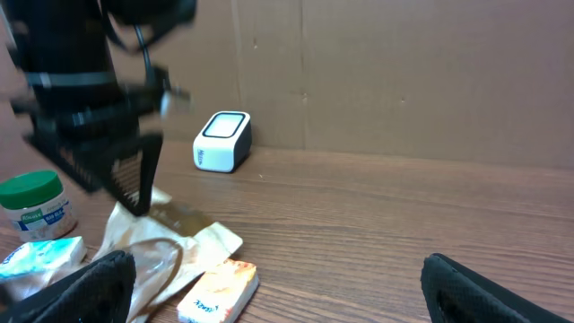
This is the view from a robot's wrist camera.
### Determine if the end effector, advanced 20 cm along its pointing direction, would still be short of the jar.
Yes

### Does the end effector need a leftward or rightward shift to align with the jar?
Left

